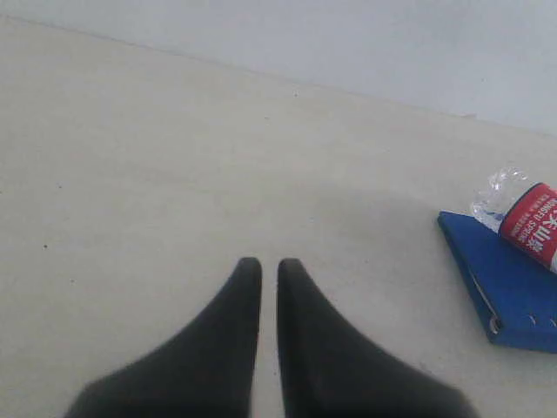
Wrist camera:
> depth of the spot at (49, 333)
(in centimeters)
25.9 centimeters
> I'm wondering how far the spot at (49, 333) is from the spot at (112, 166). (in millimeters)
171 millimeters
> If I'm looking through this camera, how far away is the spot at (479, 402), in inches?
11.2 inches
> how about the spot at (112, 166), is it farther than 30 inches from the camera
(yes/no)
no
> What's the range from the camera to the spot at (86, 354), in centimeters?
25.4 centimeters
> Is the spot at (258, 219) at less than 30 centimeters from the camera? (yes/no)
no
